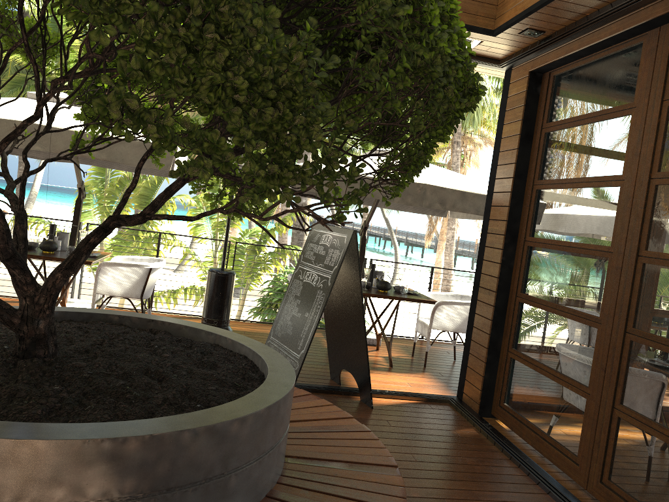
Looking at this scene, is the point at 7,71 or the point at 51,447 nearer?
the point at 51,447

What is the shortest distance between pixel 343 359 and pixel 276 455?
302cm

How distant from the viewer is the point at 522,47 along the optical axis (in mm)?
4513

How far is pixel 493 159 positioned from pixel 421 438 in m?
2.44

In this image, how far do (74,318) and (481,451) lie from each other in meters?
2.82

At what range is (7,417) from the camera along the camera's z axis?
5.21ft

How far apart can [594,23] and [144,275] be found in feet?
14.3

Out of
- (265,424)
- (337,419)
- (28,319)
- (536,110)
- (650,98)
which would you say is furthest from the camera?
(536,110)

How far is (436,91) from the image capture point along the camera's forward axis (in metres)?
1.59

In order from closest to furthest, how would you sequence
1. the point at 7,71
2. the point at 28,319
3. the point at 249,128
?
the point at 249,128
the point at 28,319
the point at 7,71

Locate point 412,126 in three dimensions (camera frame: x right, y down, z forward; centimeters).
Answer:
(20, -29, 148)

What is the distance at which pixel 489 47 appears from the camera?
462cm

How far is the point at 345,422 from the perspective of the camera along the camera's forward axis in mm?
2720

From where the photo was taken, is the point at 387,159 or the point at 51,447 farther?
the point at 387,159

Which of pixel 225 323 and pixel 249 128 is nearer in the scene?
pixel 249 128

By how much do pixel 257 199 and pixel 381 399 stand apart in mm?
3922

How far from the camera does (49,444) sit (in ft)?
4.56

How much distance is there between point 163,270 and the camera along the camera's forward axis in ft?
87.9

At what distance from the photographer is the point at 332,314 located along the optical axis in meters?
5.01

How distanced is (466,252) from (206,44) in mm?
59649

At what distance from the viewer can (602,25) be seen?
374cm

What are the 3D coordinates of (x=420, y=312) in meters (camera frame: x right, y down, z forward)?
(0.98, 0.83, 6.63)

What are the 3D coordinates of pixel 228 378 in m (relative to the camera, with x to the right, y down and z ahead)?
(-0.40, 0.52, 2.17)
